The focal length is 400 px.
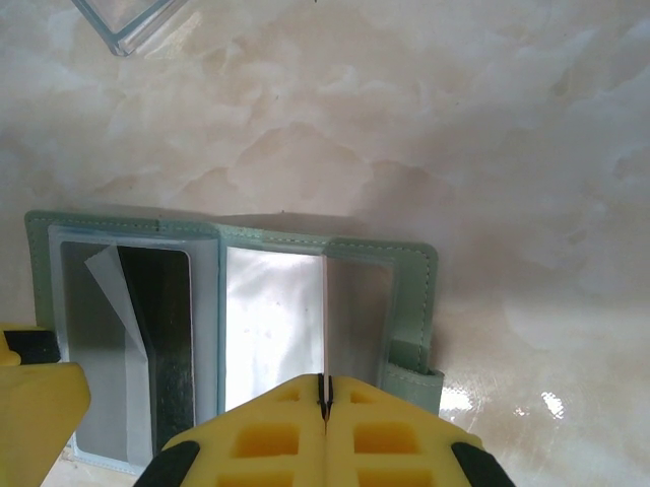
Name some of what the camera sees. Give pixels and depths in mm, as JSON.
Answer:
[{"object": "dark card", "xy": [164, 325], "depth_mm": 148}, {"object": "orange card", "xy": [325, 316], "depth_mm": 140}]

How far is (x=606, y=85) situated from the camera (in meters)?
0.114

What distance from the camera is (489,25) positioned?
11.9 centimetres

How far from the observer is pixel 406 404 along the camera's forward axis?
0.076 m

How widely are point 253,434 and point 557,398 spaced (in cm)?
10.8

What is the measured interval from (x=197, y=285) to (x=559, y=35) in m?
0.140

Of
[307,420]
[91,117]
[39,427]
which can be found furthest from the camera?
[91,117]

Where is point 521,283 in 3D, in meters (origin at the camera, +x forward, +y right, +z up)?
(0.127, 0.063, -0.011)

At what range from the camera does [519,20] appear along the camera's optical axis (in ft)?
0.384

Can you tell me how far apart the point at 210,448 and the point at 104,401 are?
123 mm

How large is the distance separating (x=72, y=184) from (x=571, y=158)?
180 millimetres

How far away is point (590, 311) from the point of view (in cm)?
12.4

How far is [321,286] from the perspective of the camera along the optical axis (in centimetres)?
13.9

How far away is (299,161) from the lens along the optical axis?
137mm

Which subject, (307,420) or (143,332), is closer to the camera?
(307,420)

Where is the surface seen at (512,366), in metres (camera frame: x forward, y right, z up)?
(0.131, 0.062, -0.039)

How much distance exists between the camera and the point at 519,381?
5.18 inches

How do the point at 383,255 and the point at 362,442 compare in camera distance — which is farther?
the point at 383,255
